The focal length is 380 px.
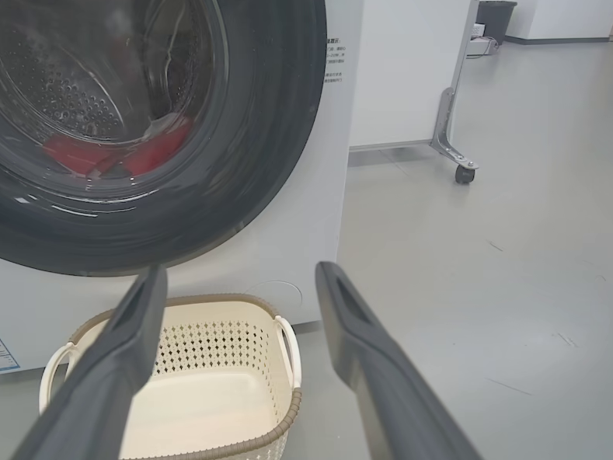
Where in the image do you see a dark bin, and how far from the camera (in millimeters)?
(496, 15), 2999 millimeters

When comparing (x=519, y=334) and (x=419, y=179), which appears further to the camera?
(x=419, y=179)

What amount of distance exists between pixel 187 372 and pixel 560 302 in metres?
0.73

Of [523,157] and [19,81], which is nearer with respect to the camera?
[19,81]

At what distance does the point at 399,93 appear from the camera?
3.957ft

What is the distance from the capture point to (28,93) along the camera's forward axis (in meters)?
0.40

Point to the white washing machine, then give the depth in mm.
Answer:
[337, 169], 515 mm

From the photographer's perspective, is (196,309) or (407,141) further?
(407,141)

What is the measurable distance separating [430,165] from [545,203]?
34.3 cm

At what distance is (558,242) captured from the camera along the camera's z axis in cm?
100.8

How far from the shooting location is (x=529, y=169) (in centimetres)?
135.8

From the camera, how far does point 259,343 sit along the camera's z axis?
575 millimetres

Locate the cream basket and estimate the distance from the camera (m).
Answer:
(235, 308), 0.552 m

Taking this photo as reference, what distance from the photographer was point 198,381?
23.00 inches

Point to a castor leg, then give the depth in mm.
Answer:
(460, 169), 1248 mm

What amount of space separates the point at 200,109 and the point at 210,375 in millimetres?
410

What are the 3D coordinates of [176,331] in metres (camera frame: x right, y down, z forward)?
(-0.196, 0.157, 0.554)

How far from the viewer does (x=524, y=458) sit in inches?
21.56

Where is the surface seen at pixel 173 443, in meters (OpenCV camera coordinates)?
(-0.183, 0.300, 0.499)

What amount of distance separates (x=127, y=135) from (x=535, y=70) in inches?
109.73

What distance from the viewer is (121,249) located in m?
0.43
